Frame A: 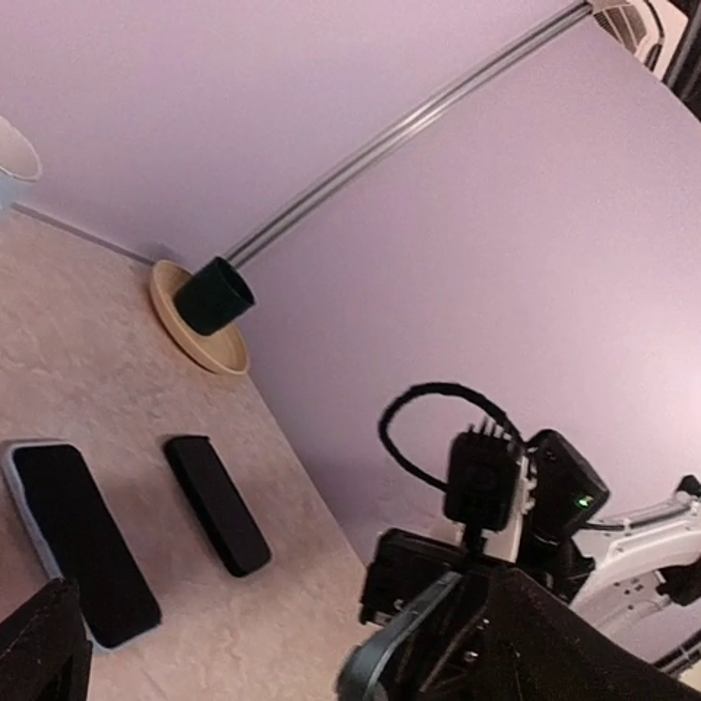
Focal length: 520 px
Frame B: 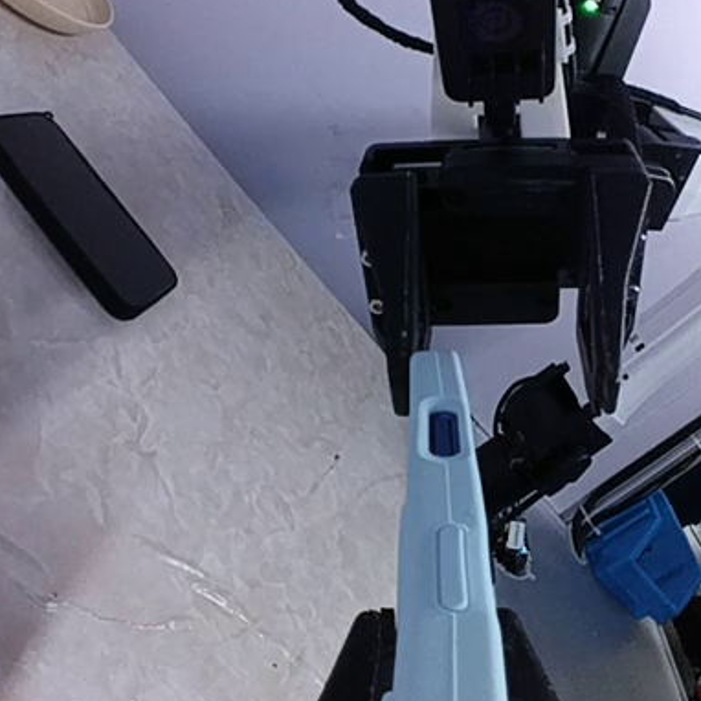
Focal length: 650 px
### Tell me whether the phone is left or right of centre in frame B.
left

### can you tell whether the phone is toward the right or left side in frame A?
left

